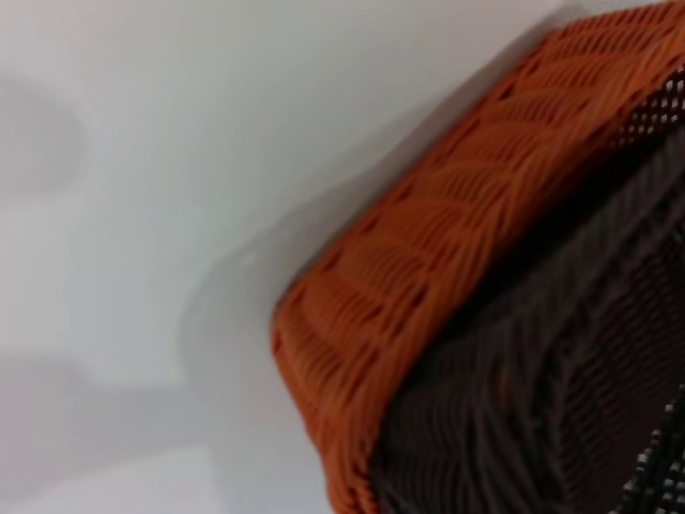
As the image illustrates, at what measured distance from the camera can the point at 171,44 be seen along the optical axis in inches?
10.36

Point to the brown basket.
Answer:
(557, 396)

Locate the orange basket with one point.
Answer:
[429, 280]
